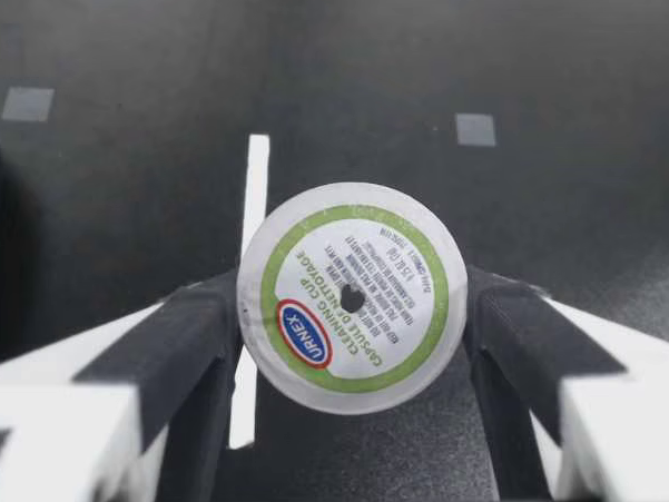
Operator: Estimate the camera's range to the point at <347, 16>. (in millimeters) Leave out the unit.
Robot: 366
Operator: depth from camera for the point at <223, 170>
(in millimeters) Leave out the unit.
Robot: 322
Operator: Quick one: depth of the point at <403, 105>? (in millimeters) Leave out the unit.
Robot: 345
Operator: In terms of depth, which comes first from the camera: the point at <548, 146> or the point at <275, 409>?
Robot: point at <275, 409>
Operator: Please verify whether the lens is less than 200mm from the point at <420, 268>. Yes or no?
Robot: yes
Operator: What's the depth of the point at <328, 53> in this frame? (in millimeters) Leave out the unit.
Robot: 355
